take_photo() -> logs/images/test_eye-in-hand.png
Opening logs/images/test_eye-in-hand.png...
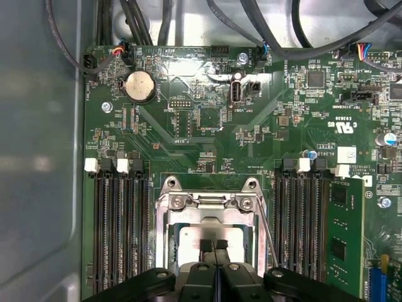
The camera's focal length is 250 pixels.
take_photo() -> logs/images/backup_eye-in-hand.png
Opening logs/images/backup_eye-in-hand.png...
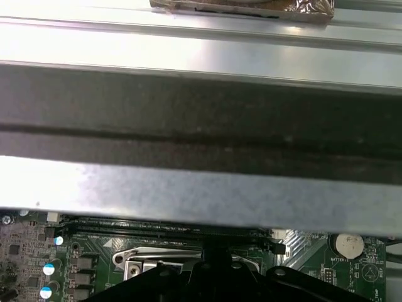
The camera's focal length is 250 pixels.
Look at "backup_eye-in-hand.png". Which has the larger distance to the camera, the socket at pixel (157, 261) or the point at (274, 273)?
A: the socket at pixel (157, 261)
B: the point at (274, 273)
A

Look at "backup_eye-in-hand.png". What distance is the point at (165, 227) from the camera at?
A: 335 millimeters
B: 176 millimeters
B

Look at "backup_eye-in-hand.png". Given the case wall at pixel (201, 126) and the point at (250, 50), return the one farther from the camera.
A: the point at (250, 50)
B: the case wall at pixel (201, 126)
A

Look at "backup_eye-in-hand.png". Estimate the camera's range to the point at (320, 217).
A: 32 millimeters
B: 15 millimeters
A

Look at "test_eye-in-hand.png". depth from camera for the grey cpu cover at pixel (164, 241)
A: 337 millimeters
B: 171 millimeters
B

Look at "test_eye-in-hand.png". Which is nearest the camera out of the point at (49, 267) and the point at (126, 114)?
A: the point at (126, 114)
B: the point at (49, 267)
B

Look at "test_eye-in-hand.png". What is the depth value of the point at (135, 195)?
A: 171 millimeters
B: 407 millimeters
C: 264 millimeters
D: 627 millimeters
A

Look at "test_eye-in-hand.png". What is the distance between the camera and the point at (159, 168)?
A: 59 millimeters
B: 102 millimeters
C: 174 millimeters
C

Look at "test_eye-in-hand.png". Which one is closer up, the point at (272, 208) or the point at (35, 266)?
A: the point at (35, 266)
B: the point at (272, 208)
A

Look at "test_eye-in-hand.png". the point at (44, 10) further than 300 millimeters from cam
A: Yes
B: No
B

